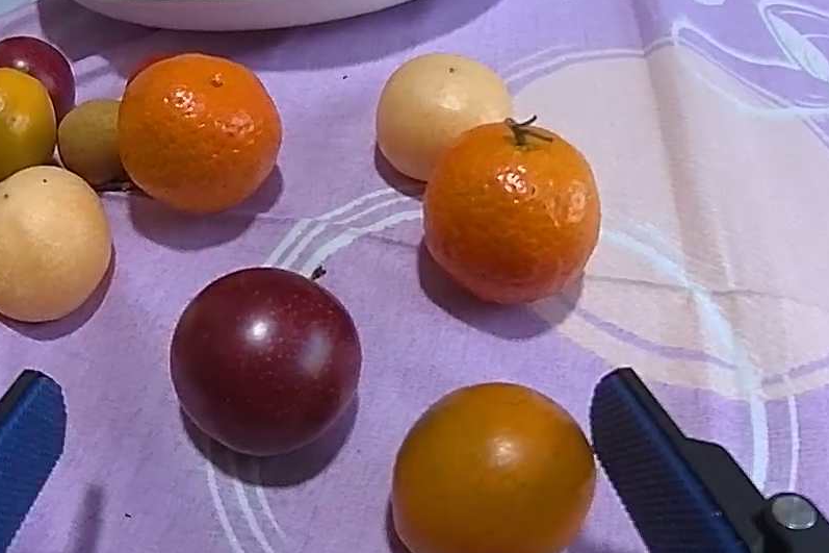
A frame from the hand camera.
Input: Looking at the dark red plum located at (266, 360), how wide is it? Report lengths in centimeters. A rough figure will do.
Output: 4cm
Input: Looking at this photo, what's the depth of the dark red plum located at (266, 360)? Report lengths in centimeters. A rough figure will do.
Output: 12cm
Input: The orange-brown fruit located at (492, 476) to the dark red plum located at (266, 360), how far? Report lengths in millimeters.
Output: 48mm
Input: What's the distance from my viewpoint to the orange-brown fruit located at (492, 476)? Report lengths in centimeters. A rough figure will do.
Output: 10cm
